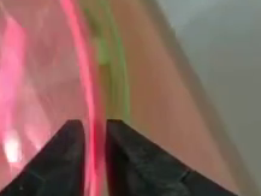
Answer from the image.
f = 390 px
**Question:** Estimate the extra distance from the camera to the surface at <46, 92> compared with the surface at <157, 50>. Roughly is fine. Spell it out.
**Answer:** twenty-nine millimetres

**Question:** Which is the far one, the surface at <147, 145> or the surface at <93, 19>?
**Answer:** the surface at <93, 19>

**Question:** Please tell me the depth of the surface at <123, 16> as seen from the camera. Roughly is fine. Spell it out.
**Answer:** one hundred thirty-eight millimetres

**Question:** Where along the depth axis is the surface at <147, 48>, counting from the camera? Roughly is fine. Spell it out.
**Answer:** one hundred thirty-five millimetres

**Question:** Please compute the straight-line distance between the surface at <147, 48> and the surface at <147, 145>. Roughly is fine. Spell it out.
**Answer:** fifty-three millimetres

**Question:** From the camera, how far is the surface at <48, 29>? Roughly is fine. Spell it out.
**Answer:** one hundred fifty-four millimetres

